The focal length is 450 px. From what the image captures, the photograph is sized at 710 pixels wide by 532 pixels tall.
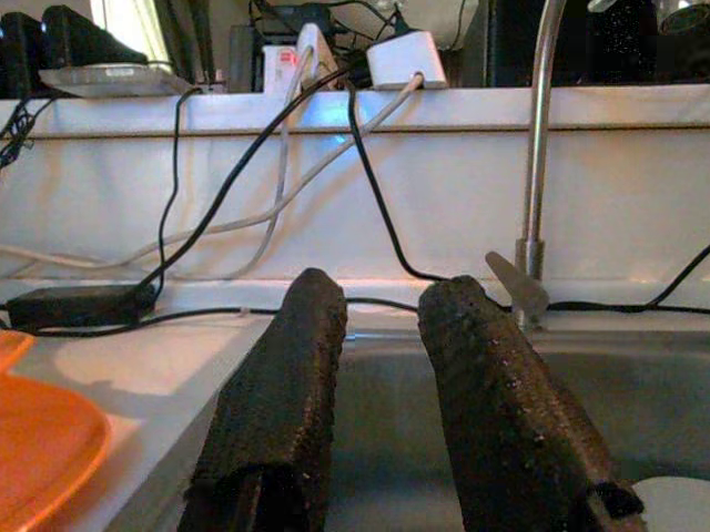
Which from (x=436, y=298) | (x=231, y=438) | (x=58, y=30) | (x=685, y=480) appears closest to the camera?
(x=231, y=438)

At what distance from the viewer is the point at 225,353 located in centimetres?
40.6

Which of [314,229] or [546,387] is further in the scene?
[314,229]

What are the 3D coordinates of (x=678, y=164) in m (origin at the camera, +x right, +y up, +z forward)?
(0.346, 0.104, 0.472)

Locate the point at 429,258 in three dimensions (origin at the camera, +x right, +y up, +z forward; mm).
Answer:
(84, 3, 499)

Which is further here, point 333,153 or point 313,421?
point 333,153

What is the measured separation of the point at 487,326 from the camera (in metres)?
0.078

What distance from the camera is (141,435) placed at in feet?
0.901

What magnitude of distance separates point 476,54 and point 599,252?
1.020 feet

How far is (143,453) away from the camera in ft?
0.838

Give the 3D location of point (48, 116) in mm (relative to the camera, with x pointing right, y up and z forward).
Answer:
(-335, 158, 483)

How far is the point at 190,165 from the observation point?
496 millimetres

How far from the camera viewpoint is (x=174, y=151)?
0.468 metres

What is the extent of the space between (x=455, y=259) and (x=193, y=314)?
0.293 m

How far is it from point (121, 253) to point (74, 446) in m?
0.326

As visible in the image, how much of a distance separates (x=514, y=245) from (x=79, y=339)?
464 millimetres

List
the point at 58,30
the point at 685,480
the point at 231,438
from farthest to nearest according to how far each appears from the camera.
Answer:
the point at 58,30, the point at 685,480, the point at 231,438

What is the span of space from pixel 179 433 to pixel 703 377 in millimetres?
445

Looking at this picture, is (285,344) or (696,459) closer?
(285,344)

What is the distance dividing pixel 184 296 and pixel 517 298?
36.5 centimetres

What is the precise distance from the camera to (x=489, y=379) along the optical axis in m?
0.070

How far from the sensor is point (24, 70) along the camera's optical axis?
54.1 centimetres

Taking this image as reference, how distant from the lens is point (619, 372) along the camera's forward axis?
0.417 metres
